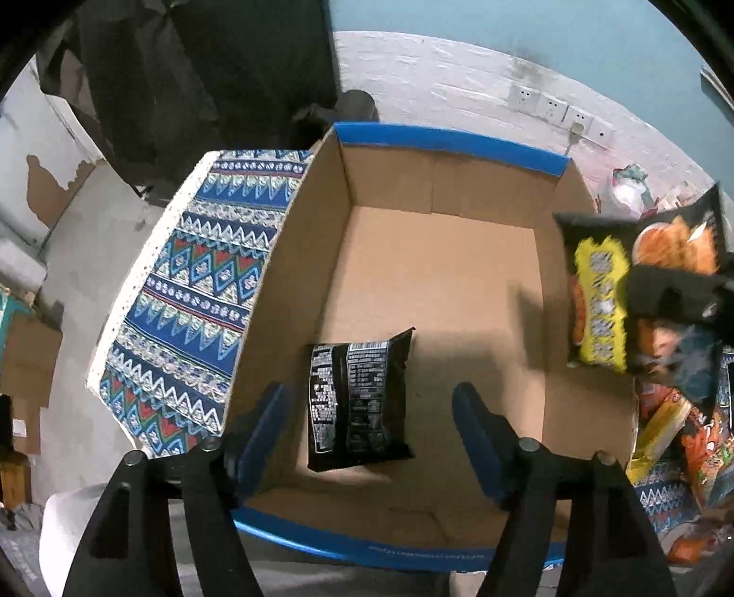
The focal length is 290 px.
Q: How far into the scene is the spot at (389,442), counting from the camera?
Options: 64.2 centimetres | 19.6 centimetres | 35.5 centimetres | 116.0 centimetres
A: 19.6 centimetres
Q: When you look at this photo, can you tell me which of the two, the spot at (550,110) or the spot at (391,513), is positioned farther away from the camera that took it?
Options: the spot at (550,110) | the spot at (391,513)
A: the spot at (550,110)
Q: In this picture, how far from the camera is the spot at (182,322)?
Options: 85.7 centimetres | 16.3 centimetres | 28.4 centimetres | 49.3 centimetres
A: 28.4 centimetres
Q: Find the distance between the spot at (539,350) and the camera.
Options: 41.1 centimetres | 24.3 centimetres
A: 24.3 centimetres
